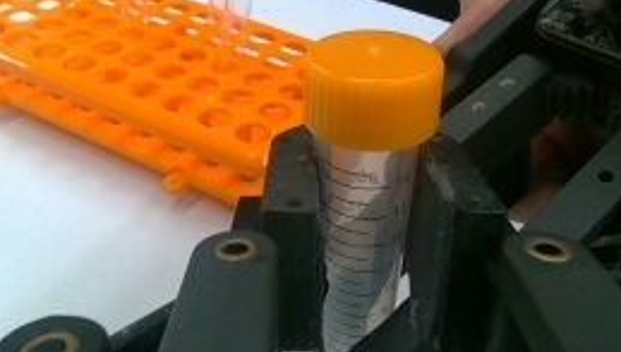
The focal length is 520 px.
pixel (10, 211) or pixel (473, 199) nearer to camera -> Pixel (473, 199)
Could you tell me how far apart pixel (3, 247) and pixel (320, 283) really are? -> 22.5 cm
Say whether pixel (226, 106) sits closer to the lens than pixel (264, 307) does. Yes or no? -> No
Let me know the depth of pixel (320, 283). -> 8.7 cm
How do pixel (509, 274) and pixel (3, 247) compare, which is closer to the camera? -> Pixel (509, 274)
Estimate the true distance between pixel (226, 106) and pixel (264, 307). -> 22.0 cm
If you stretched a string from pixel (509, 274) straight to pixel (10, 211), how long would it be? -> 27.0 cm
